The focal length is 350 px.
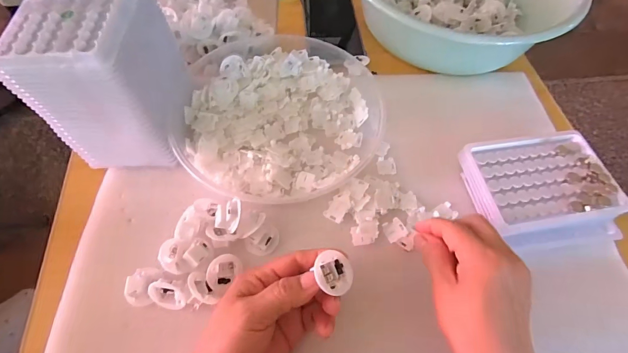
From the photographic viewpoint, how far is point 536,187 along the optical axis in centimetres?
34.1

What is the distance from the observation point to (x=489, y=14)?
18.65 inches

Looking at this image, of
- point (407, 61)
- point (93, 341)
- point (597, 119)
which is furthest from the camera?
point (597, 119)

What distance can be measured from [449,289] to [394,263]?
79 millimetres

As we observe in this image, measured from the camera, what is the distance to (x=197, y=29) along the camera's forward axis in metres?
0.42

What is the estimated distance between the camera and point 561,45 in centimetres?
167.9

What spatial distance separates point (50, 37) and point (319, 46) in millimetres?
273

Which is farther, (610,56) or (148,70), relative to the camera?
(610,56)

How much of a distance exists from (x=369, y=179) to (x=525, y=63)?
30.2cm

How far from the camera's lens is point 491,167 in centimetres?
35.1

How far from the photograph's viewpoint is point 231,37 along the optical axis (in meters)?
0.45

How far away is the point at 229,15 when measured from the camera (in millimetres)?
443

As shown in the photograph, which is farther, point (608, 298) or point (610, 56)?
point (610, 56)

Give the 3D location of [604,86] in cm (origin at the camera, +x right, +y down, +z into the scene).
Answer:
(121.2, -37.4, 146.9)

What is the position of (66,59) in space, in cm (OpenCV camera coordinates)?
(-18.8, -8.9, 26.7)

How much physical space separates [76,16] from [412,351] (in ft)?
1.29

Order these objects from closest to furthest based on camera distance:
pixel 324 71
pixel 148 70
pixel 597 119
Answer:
pixel 148 70 → pixel 324 71 → pixel 597 119

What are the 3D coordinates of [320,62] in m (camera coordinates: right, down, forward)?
(0.008, -0.142, 0.437)

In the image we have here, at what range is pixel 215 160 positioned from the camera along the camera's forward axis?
37.8cm

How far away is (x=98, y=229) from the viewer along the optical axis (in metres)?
0.33

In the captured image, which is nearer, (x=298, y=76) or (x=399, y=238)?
(x=399, y=238)

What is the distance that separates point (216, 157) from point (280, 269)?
0.521ft

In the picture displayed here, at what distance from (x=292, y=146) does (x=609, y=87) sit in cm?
168.8
